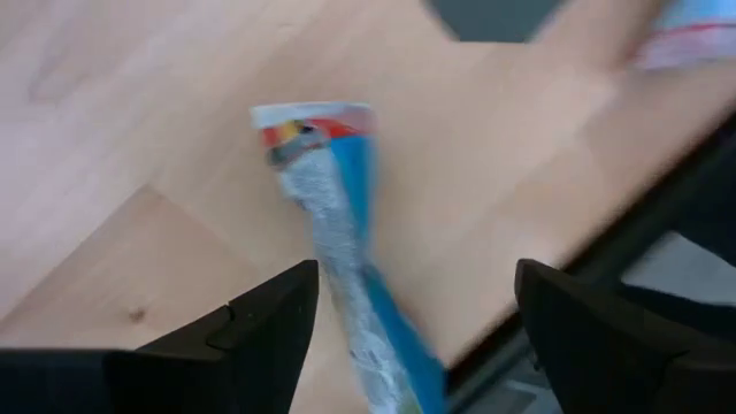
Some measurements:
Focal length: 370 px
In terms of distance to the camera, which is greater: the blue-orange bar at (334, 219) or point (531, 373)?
When the blue-orange bar at (334, 219) and point (531, 373) are compared by camera distance, the farther is point (531, 373).

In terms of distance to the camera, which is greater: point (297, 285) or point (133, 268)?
When point (297, 285) and point (133, 268) are compared by camera distance, the farther is point (133, 268).

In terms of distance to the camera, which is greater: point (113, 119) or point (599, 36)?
When point (113, 119) and point (599, 36) are compared by camera distance, the farther is point (599, 36).

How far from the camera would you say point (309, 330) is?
Point (309, 330) lies at roughly 3.9 inches from the camera.

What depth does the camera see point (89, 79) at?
In camera coordinates, point (89, 79) has a depth of 4.3 inches.

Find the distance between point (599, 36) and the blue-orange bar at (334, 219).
Taking depth into account, point (599, 36) and the blue-orange bar at (334, 219) are 5.0 inches apart.

